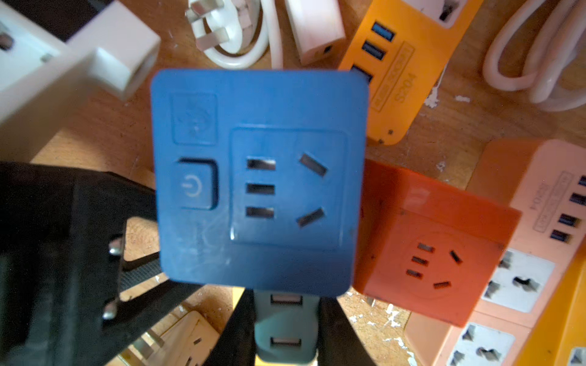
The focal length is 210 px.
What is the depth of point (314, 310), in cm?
7.6
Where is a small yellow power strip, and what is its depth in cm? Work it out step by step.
Location: (410, 33)
Edges: (357, 31), (437, 78)
Size in pixels = √((437 - 357)² + (78 - 31)²) = 93 px
True size ≈ 4.9 cm
Distance = focal length · true size / size in pixels = 210 · 4.9 / 93 = 11.1 cm
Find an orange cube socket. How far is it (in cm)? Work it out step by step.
Location: (434, 234)
Edges: (399, 306), (445, 184)
Size in pixels = √((445 - 399)² + (306 - 184)²) = 130 px
True size ≈ 5.7 cm
Distance = focal length · true size / size in pixels = 210 · 5.7 / 130 = 9.2 cm
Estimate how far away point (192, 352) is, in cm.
13.9
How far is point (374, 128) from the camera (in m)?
0.113
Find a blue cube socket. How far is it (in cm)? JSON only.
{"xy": [259, 138], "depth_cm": 5.5}
